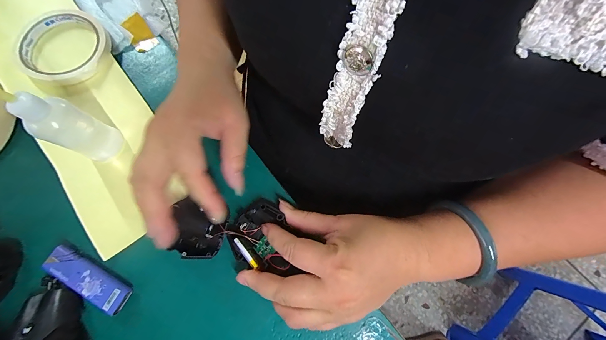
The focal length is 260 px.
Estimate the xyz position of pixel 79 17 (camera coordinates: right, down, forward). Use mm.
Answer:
(-252, -173, 290)

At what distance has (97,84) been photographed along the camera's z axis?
0.28 metres

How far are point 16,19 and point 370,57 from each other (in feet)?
1.43

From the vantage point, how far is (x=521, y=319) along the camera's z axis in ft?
2.86

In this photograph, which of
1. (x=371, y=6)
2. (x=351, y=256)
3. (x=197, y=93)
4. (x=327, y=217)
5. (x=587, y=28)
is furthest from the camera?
(x=327, y=217)

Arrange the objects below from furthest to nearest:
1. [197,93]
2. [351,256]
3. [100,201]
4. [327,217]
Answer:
[100,201], [327,217], [197,93], [351,256]

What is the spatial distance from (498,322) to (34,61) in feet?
3.73

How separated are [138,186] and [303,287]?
0.15 metres

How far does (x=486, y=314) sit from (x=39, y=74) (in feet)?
4.02

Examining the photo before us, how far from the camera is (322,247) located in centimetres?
18.9

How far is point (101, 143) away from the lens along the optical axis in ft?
0.82

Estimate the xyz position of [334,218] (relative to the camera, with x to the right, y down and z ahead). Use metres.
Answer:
(0.027, 0.042, 0.223)

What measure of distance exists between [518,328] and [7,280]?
124.1 cm

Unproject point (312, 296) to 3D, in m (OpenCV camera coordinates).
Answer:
(0.007, 0.090, 0.183)

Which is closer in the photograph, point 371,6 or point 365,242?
point 371,6

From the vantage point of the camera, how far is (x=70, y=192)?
248 millimetres

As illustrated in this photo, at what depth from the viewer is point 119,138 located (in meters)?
0.26

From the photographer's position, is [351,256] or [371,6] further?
[351,256]

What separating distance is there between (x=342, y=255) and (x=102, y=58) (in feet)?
1.07

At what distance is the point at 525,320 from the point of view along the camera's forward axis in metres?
0.87

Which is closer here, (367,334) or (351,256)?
(351,256)

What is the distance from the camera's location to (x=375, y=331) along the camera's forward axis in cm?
22.1

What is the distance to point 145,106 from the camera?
0.915 ft
